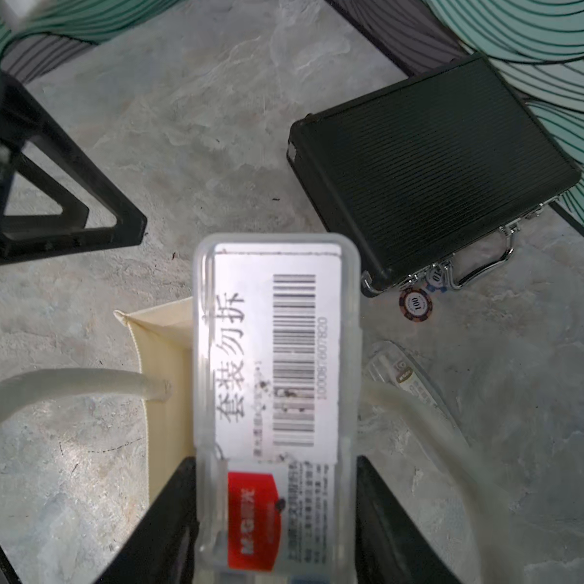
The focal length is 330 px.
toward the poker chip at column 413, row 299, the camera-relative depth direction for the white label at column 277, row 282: farther
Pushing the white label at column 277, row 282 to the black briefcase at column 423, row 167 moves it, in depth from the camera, farther
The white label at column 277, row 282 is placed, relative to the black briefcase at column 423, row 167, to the left in this shot.
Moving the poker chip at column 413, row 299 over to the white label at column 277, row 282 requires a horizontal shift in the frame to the left.
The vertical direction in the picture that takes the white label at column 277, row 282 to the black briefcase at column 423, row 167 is up.
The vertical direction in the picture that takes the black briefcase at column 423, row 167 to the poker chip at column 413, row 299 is down.
